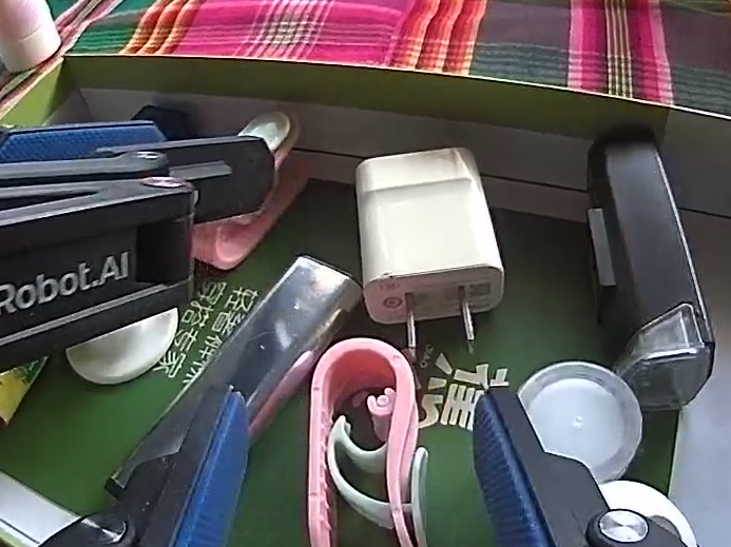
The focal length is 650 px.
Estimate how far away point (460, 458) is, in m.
0.136
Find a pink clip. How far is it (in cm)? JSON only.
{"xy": [361, 363], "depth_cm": 13.8}
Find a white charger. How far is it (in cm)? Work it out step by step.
Location: (425, 225)
Edges: (416, 153), (438, 318)
Size in the image = √((438 - 416)² + (318 - 153)²) = 166 px
Physical size ≈ 4.3 cm
Distance = focal length · physical size / size in the image = 650 · 4.3 / 166 = 16.8 cm
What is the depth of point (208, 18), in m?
0.279
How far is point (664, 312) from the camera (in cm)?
12.1
